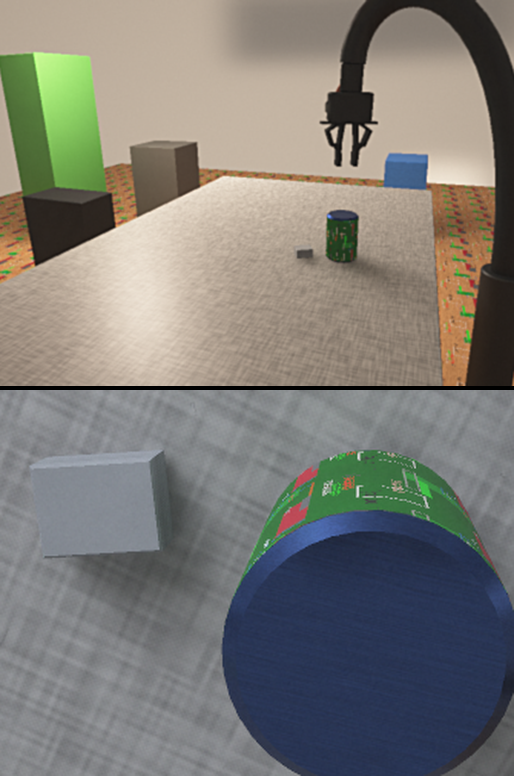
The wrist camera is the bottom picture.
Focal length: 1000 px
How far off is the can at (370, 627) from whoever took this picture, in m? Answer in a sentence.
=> Relative to the camera, the can at (370, 627) sits at a depth of 0.239 meters.
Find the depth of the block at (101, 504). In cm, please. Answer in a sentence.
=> The depth of the block at (101, 504) is 32.9 centimeters.
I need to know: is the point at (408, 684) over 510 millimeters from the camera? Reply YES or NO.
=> NO.
